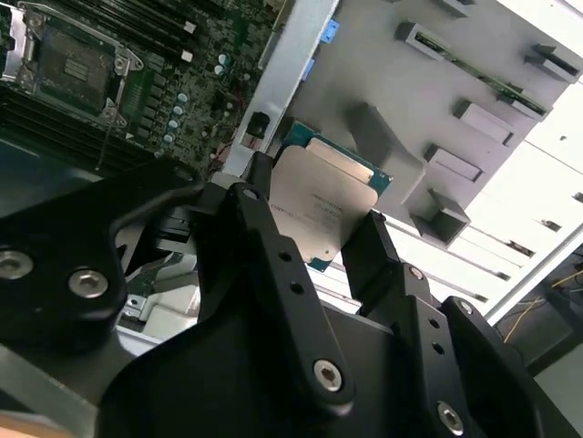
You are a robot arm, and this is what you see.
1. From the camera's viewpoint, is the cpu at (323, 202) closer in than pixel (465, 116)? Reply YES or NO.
YES
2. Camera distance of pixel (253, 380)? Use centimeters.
About 6.4 centimeters.
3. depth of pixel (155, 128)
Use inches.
Looks like 13.1 inches.
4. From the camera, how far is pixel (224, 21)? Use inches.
11.5 inches or so.
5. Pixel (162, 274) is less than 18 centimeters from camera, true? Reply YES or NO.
NO
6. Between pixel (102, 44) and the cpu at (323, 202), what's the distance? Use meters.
Looks like 0.270 meters.
